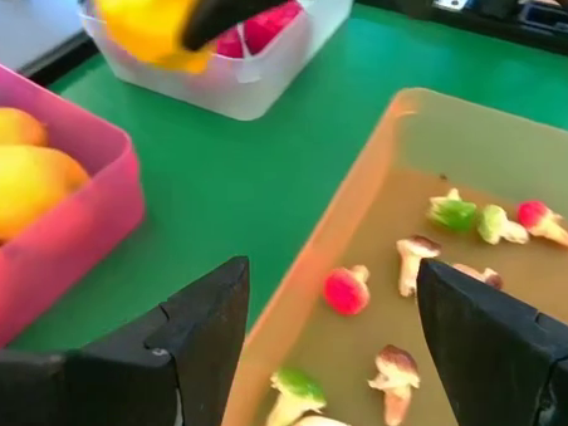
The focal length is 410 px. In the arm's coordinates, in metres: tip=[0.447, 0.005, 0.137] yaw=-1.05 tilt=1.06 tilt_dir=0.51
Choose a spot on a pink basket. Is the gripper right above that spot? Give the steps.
Pink basket: pixel (88, 219)
Where the gripper would land: (307, 406)
Offset right in the picture ≈ -0.132 m
Offset up in the picture ≈ 0.098 m
Picture right, in the arm's axes = (cos(yaw), sin(yaw)) = (cos(-1.05), sin(-1.05)) = (0.498, -0.867)
Picture up, in the arm's axes = (-sin(yaw), cos(yaw)) = (0.867, 0.498)
Move = offset right * picture right + offset up * picture up = -0.132 * (0.498, -0.867) + 0.098 * (0.867, 0.498) = (0.019, 0.163) m
Goal = tip + move = (0.447, 0.005) + (0.019, 0.163) = (0.466, 0.168) m
Distance to move = sqrt(0.019^2 + 0.163^2) = 0.164 m
Lined up (within 0.02 m)? 0.164 >= 0.02, so no
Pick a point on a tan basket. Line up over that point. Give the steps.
Tan basket: pixel (378, 145)
Where the gripper would land: (307, 406)
Offset right in the picture ≈ 0.050 m
Offset up in the picture ≈ 0.156 m
Picture right, in the arm's axes = (cos(yaw), sin(yaw)) = (cos(-1.05), sin(-1.05)) = (0.498, -0.867)
Picture up, in the arm's axes = (-sin(yaw), cos(yaw)) = (0.867, 0.498)
Move = offset right * picture right + offset up * picture up = 0.050 * (0.498, -0.867) + 0.156 * (0.867, 0.498) = (0.160, 0.034) m
Goal = tip + move = (0.447, 0.005) + (0.160, 0.034) = (0.607, 0.039) m
Distance to move = sqrt(0.160^2 + 0.034^2) = 0.164 m
Lined up before moving (within 0.02 m)? 0.164 >= 0.02, so no
